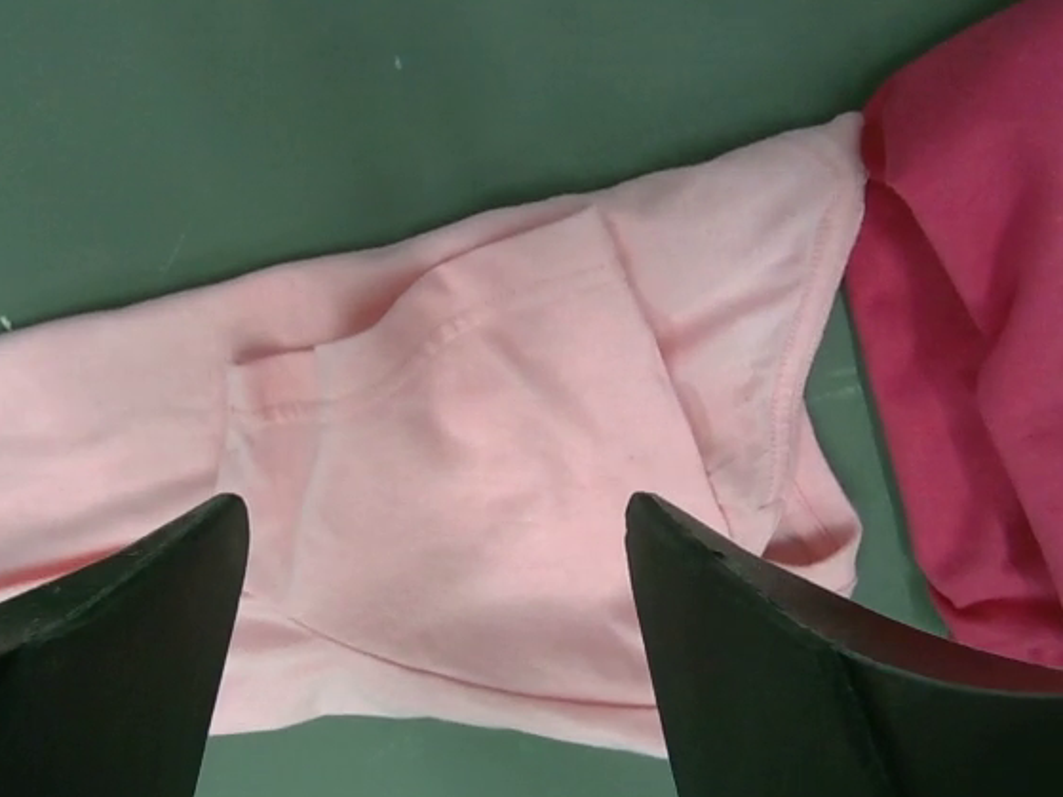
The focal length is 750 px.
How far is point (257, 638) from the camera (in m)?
0.290
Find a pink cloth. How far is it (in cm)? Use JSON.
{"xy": [440, 409], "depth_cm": 24.6}
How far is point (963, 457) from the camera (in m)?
0.228
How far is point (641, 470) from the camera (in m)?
0.249
